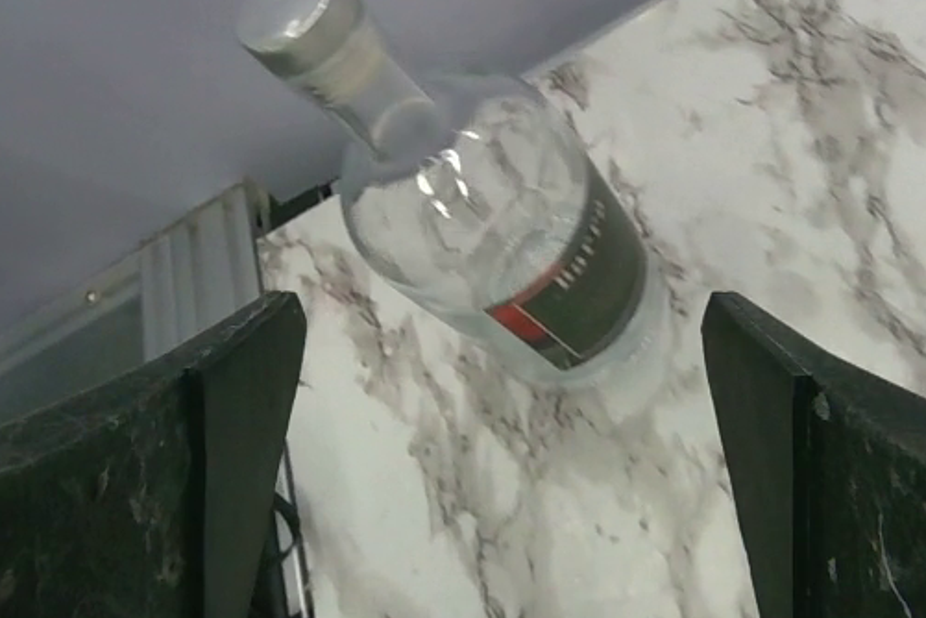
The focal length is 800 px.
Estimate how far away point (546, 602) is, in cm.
34.6
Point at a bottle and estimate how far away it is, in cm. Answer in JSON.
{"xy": [488, 224], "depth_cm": 27.9}
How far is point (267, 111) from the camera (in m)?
0.502
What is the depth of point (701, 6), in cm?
46.5
